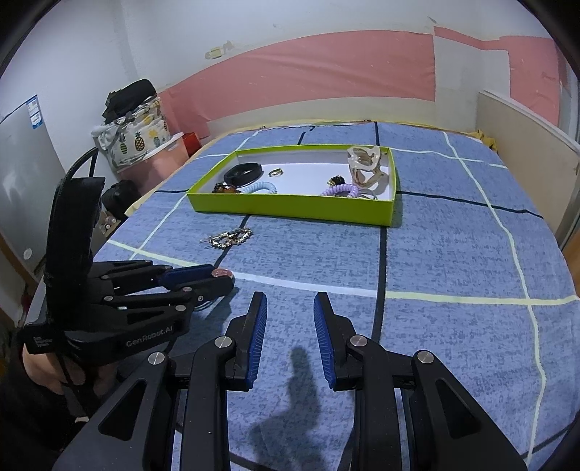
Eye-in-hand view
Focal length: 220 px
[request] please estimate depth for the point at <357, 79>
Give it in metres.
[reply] 1.050
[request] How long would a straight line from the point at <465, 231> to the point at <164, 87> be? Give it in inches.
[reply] 89.8
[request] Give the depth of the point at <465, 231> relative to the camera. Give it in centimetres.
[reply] 19.3
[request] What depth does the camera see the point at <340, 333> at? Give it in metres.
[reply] 0.084
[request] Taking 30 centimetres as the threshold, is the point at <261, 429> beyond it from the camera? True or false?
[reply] False.
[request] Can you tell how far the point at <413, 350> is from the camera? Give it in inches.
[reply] 5.1
